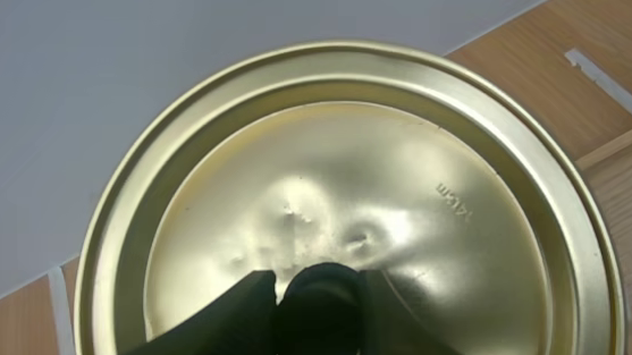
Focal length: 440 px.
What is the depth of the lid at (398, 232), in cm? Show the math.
True size ≈ 16.6 cm
Opposite edges: (108, 186), (616, 267)
Size in the image = sqrt((616 - 108)^2 + (267 - 186)^2) = 514 px
Depth = focal length * true size / size in the image = 440 * 16.6 / 514 = 14.2 cm
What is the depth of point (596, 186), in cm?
29.0
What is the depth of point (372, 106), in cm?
15.6
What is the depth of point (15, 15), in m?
0.212
